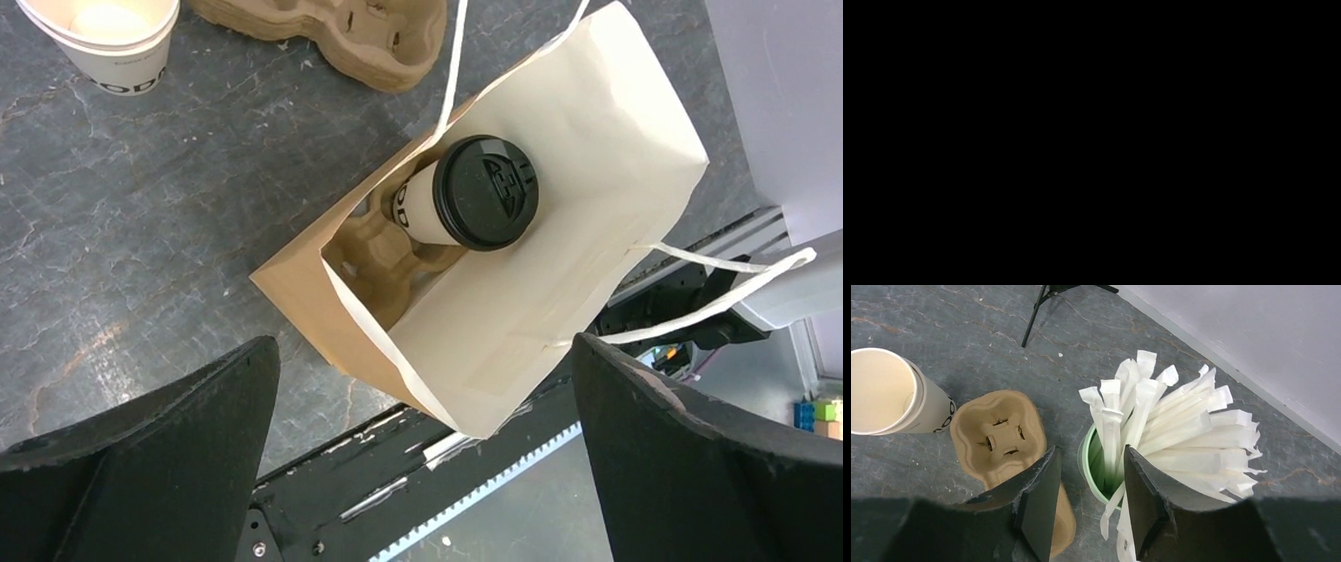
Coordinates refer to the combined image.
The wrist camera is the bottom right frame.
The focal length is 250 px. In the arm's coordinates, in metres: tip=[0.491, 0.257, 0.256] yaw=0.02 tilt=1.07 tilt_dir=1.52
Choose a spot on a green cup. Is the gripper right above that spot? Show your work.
Green cup: at (1097, 478)
Where the gripper would land: (1073, 461)
Gap right in the image: about 0.016 m
Gap up in the image: about -0.018 m
Image right, in the arm's axes = (cos(yaw), sin(yaw)) = (cos(0.02), sin(0.02)) = (1.000, 0.020)
Image up, in the arm's axes = (-sin(yaw), cos(yaw)) = (-0.020, 1.000)
Move = gap right * image right + gap up * image up = 0.016 * (1.000, 0.020) + (-0.018) * (-0.020, 1.000) = (0.016, -0.018) m
New position = tip + move = (0.491, 0.257) + (0.016, -0.018) = (0.507, 0.239) m
Distance to move = sqrt(0.016^2 + (-0.018)^2) = 0.024 m
Lined up (within 0.02 m)? 0.024 >= 0.02, so no
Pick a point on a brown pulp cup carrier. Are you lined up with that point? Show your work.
Brown pulp cup carrier: at (995, 438)
Where the gripper would land: (1073, 461)
Gap right in the image: about -0.109 m
Gap up in the image: about 0.031 m
Image right, in the arm's axes = (cos(yaw), sin(yaw)) = (cos(0.02), sin(0.02)) = (1.000, 0.020)
Image up, in the arm's axes = (-sin(yaw), cos(yaw)) = (-0.020, 1.000)
Move = gap right * image right + gap up * image up = -0.109 * (1.000, 0.020) + 0.031 * (-0.020, 1.000) = (-0.110, 0.029) m
New position = tip + move = (0.491, 0.257) + (-0.110, 0.029) = (0.381, 0.286) m
Distance to move = sqrt((-0.110)^2 + 0.029^2) = 0.114 m
Lined up (within 0.02 m)? 0.114 >= 0.02, so no
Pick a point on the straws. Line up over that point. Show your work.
Straws: at (1174, 429)
Where the gripper would land: (1073, 461)
Gap right in the image: about 0.072 m
Gap up in the image: about 0.023 m
Image right, in the arm's axes = (cos(yaw), sin(yaw)) = (cos(0.02), sin(0.02)) = (1.000, 0.020)
Image up, in the arm's axes = (-sin(yaw), cos(yaw)) = (-0.020, 1.000)
Move = gap right * image right + gap up * image up = 0.072 * (1.000, 0.020) + 0.023 * (-0.020, 1.000) = (0.072, 0.024) m
New position = tip + move = (0.491, 0.257) + (0.072, 0.024) = (0.563, 0.281) m
Distance to move = sqrt(0.072^2 + 0.024^2) = 0.076 m
Lined up already (within 0.02 m)? 0.076 >= 0.02, so no
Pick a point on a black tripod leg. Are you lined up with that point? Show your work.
Black tripod leg: at (1035, 314)
Where the gripper would land: (1073, 461)
Gap right in the image: about -0.064 m
Gap up in the image: about 0.223 m
Image right, in the arm's axes = (cos(yaw), sin(yaw)) = (cos(0.02), sin(0.02)) = (1.000, 0.020)
Image up, in the arm's axes = (-sin(yaw), cos(yaw)) = (-0.020, 1.000)
Move = gap right * image right + gap up * image up = -0.064 * (1.000, 0.020) + 0.223 * (-0.020, 1.000) = (-0.068, 0.222) m
New position = tip + move = (0.491, 0.257) + (-0.068, 0.222) = (0.423, 0.479) m
Distance to move = sqrt((-0.068)^2 + 0.222^2) = 0.232 m
Lined up (within 0.02 m)? 0.232 >= 0.02, so no
